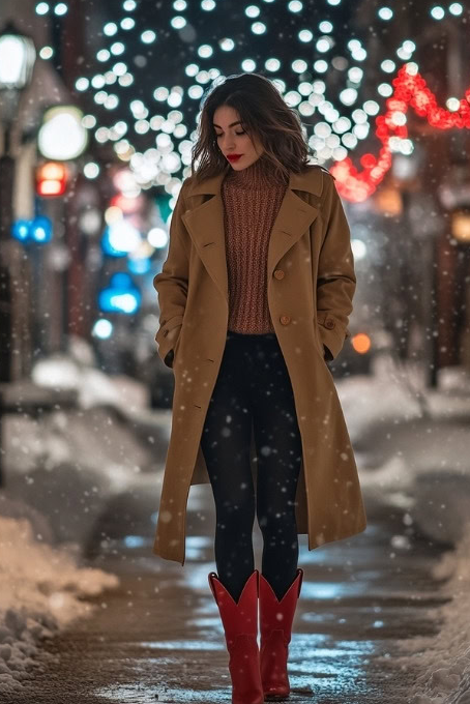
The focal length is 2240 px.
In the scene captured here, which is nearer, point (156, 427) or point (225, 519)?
point (225, 519)

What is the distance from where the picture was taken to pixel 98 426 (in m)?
30.6

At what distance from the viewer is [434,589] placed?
38.4ft

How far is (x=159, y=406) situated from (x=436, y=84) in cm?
1453

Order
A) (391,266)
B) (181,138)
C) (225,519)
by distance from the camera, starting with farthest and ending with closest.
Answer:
(391,266) > (181,138) > (225,519)

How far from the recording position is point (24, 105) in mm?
32613

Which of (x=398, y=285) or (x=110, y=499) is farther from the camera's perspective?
(x=398, y=285)

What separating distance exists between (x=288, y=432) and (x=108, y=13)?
896 cm

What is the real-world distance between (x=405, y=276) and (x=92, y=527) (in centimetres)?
3782

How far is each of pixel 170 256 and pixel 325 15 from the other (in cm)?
703

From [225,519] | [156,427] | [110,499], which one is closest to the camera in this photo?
[225,519]

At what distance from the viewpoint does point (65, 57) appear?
155 feet

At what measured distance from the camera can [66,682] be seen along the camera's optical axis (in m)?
8.05

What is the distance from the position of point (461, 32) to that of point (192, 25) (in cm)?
2114

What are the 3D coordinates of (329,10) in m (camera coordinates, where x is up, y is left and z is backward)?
(2.15, -0.60, -14.12)

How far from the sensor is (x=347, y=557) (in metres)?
14.2

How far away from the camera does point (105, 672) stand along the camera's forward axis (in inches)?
332

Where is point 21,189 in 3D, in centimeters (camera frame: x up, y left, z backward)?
(239, 316, -3314)

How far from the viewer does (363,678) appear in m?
8.19

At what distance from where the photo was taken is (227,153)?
7.26m

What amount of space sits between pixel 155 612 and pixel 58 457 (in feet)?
38.2

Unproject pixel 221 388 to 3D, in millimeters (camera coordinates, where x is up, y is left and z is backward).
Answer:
(-118, 45, -7199)

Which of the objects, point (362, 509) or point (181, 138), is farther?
point (181, 138)
